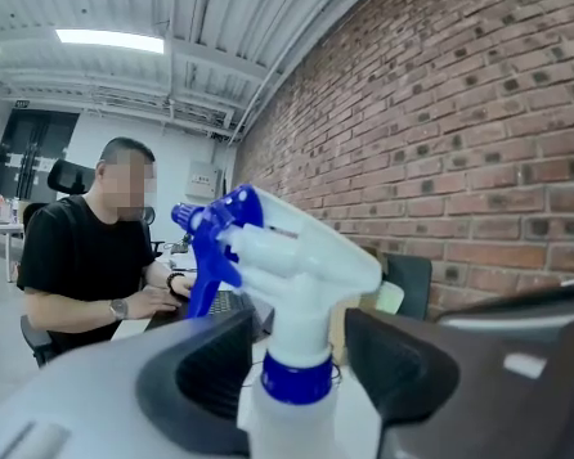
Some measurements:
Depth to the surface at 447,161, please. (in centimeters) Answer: The camera is 40.3 cm from the surface at 447,161.
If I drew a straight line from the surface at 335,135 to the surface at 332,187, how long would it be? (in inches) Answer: Close to 10.2 in.
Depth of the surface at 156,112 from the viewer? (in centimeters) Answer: Looks like 234.3 cm.
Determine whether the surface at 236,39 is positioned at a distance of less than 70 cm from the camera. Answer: No
